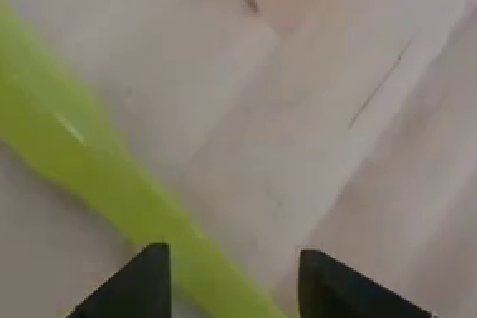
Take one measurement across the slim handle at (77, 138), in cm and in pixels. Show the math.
True size ≈ 2.0 cm
Edges: (41, 174), (105, 112)
Apparent size = sqrt((105 - 41)^2 + (174 - 112)^2) = 89 px
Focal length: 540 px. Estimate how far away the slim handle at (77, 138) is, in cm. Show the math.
Distance = focal length * true size / apparent size = 540 * 2.0 / 89 = 12.1 cm
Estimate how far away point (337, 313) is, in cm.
8.4
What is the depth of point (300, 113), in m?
0.151
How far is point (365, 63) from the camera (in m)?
0.158
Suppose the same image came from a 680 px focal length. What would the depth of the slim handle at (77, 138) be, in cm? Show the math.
Distance = focal length * true size / apparent size = 680 * 2.0 / 89 = 15.3 cm
